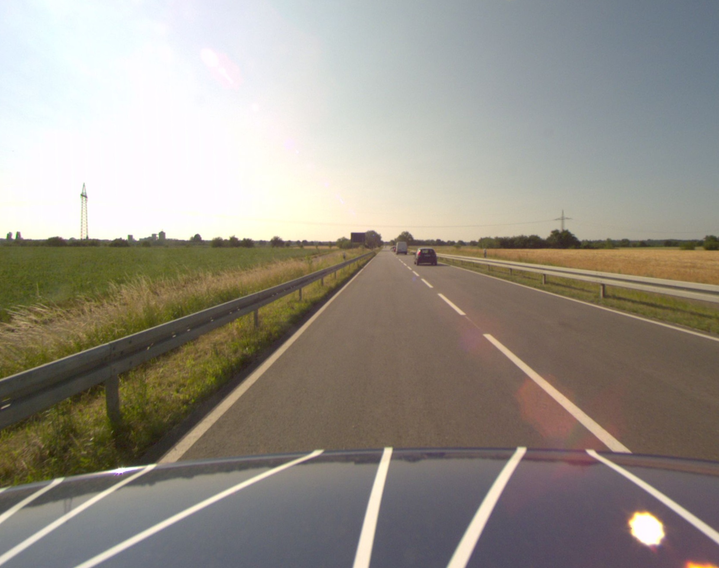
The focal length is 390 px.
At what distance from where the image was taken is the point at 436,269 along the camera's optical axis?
86.5ft

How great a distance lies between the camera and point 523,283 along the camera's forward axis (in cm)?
1503

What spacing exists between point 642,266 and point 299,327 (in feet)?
87.6

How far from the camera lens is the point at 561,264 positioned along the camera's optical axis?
29789 millimetres

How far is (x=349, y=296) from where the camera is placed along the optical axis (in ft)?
45.3

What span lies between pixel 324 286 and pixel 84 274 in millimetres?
15999

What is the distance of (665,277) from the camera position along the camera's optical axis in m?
20.2

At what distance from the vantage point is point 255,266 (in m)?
31.7

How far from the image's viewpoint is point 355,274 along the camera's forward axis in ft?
78.4

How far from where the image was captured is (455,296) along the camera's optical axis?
12.7 meters

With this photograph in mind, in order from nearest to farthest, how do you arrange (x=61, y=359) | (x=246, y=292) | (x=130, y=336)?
(x=61, y=359) → (x=130, y=336) → (x=246, y=292)

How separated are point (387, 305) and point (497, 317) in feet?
11.2

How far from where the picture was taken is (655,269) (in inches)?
909

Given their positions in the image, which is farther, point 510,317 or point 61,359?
point 510,317

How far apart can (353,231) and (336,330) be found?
2426 inches

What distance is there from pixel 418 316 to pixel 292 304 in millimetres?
3765

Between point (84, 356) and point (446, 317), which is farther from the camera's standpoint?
point (446, 317)

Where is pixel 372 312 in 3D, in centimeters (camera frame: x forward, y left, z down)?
(1021, -41, 72)

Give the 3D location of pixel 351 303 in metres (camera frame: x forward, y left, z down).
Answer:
(12.04, 0.15, 0.57)

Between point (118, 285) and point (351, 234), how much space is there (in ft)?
165

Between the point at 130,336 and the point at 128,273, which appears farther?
the point at 128,273

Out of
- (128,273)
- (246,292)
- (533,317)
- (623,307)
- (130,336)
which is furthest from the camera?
(128,273)

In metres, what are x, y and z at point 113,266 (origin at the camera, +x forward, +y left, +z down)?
(31.33, 18.31, -1.48)
